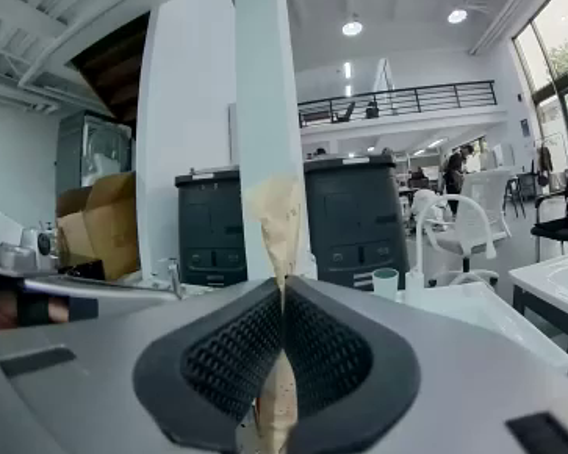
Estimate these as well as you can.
I'd like the distance from the camera to the point at x=432, y=104. (Unit: m) Tell me briefly.
Answer:
Close to 4.84 metres.
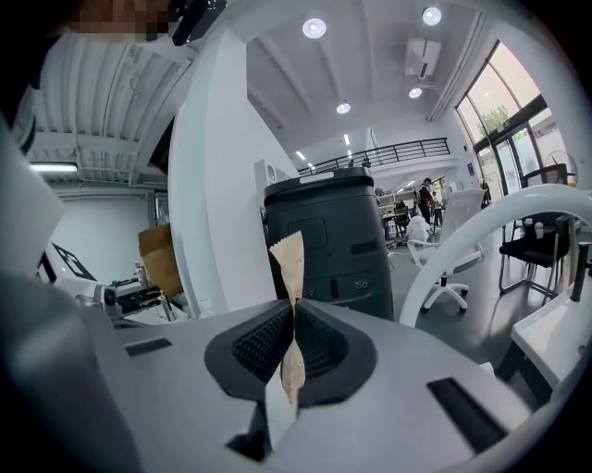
I'd like the distance from the camera to the point at x=318, y=133. (Unit: m) Tell me briefly.
Answer:
Close to 4.93 metres.
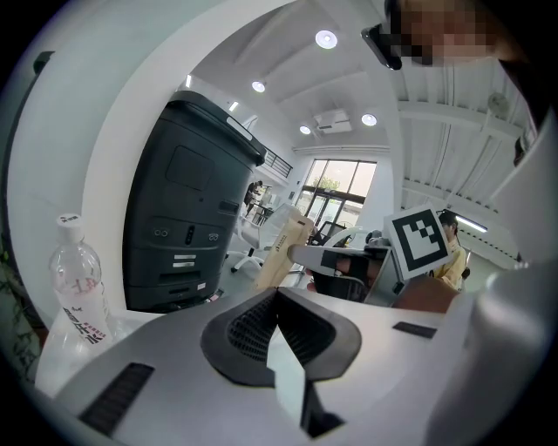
I'd like the distance from the camera to the wrapped toothbrush at x=285, y=253. (Unit: m) Tell me briefly.
Answer:
Close to 0.20 metres.
